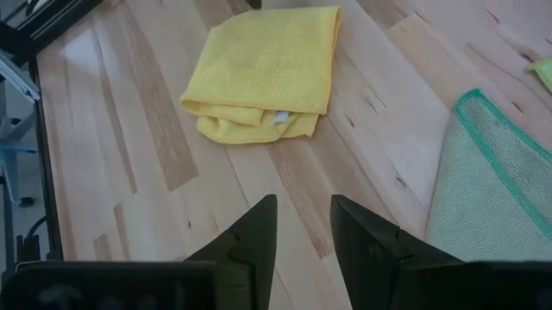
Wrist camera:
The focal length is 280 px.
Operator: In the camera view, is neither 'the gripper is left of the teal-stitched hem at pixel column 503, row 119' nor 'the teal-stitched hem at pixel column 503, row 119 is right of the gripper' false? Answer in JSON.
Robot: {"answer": "yes"}
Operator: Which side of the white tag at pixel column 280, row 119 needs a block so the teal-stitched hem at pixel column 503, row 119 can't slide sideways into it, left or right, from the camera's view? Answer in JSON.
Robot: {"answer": "right"}
